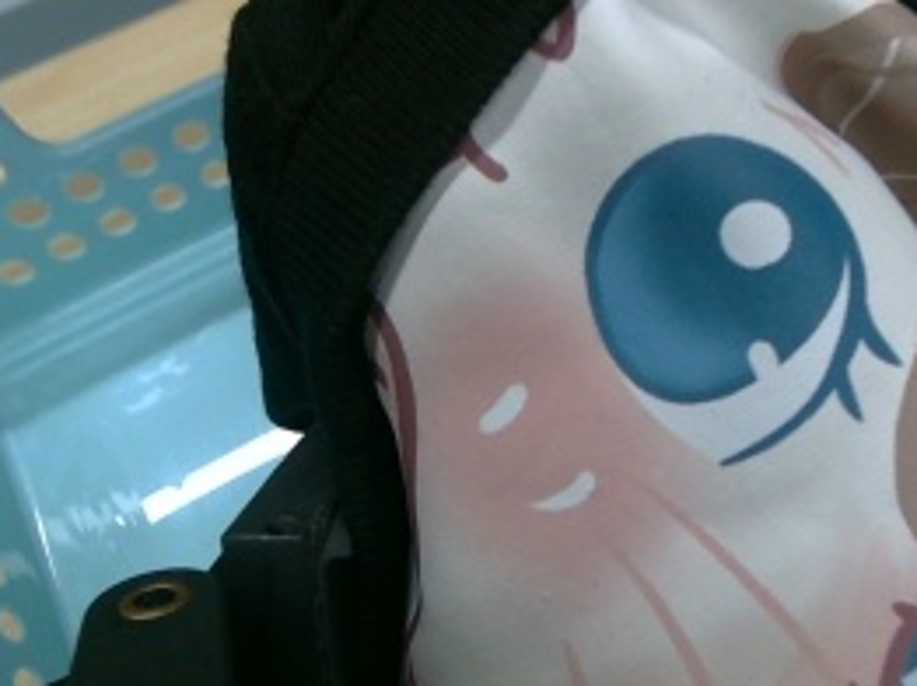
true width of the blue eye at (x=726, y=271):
2 centimetres.
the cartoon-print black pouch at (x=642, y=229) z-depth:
6 centimetres.
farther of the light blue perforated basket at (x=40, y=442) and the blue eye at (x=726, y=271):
The light blue perforated basket.
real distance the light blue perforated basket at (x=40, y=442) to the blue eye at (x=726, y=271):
22 centimetres.
